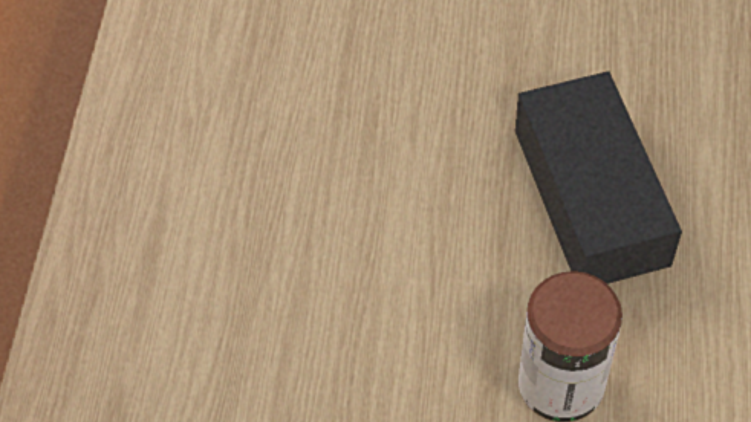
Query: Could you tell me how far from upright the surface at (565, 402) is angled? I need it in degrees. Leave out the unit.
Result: 0
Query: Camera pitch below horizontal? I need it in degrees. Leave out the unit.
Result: 58
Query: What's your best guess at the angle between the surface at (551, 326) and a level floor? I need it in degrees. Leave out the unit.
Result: 0
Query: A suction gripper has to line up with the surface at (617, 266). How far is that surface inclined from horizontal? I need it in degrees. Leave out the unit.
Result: 90
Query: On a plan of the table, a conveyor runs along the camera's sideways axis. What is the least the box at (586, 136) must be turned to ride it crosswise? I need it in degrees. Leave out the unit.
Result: 12
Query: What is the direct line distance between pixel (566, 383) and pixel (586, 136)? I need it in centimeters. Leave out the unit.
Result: 22.6
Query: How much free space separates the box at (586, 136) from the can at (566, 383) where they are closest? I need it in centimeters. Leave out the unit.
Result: 4.9
